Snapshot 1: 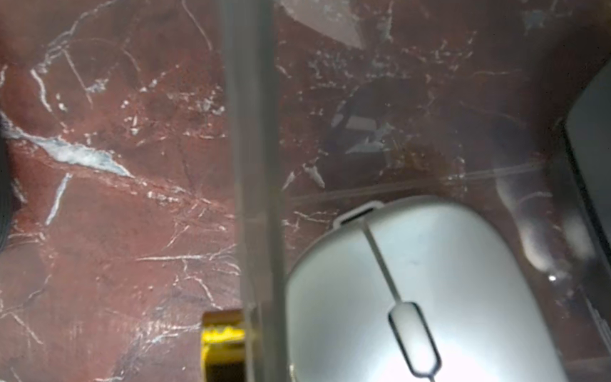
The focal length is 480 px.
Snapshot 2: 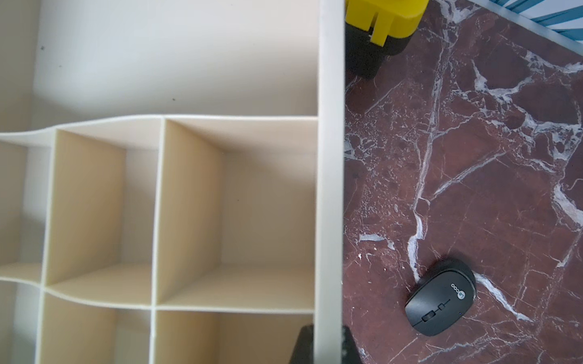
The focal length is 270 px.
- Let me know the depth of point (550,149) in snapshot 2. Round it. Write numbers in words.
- thirty-three centimetres
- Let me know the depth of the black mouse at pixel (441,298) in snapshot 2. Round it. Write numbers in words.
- thirty-one centimetres
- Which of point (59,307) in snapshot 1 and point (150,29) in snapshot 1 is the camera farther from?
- point (59,307) in snapshot 1
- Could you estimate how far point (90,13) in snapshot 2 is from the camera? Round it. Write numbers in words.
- fifteen centimetres
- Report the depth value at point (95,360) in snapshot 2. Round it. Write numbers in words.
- thirteen centimetres
